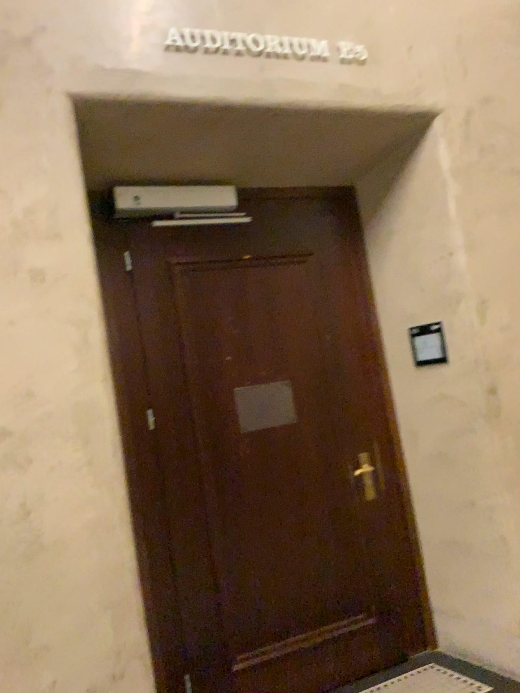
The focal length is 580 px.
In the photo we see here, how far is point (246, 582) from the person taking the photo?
2.76m

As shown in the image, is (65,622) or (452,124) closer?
(65,622)

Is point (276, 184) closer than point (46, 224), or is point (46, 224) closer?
point (46, 224)

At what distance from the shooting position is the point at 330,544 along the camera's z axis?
2.94 m

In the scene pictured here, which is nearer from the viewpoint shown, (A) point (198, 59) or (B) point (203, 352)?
(A) point (198, 59)

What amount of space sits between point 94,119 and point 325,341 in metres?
1.53

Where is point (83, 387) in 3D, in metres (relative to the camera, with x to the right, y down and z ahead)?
(-0.62, 0.15, 2.02)

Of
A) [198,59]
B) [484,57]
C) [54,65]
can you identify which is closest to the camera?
[54,65]

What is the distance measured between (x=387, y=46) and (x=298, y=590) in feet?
8.60

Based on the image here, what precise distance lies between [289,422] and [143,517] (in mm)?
836

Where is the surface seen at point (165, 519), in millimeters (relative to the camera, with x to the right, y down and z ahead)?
(-439, 804, 2666)

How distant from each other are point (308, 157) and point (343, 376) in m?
1.13

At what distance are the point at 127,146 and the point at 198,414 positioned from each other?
4.06 feet

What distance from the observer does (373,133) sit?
9.12 feet

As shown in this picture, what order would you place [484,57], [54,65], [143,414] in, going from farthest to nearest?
[484,57], [143,414], [54,65]

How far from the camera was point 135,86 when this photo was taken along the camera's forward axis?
87.1 inches

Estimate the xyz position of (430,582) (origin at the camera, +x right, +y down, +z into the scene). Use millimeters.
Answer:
(894, 1252, 3064)

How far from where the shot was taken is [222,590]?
8.89 feet

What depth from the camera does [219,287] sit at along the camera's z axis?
9.44 ft

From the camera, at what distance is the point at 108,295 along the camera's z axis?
2693mm

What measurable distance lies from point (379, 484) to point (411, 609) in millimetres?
683

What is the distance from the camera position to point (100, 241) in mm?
2723

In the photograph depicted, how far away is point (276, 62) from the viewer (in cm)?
246
